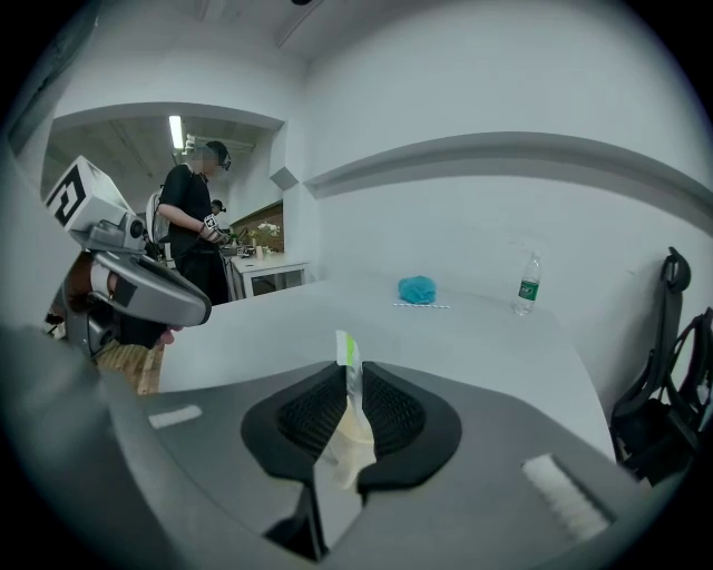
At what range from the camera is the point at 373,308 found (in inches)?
21.10

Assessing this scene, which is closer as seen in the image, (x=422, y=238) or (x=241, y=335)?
(x=241, y=335)

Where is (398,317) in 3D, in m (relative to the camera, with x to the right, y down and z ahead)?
(0.121, 0.106, 0.479)

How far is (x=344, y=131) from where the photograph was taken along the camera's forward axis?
94.6cm

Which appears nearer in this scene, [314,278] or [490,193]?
[490,193]

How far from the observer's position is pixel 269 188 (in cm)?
207.2

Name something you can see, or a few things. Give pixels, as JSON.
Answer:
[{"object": "green-and-white straw", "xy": [350, 360]}, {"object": "person", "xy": [195, 212]}]

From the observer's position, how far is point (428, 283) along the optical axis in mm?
606

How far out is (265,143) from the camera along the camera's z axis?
2035mm

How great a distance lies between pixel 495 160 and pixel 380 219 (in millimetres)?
728

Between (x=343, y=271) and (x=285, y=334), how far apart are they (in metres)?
1.02

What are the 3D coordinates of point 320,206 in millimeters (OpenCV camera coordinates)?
(-339, -695, 1459)

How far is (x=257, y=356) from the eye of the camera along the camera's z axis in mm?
299

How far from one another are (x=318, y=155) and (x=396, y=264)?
3.564 ft

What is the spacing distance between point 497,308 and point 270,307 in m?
0.80

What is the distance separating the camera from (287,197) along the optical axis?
1.53m

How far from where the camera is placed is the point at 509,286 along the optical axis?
0.63 m

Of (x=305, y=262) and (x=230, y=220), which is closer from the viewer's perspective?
(x=305, y=262)
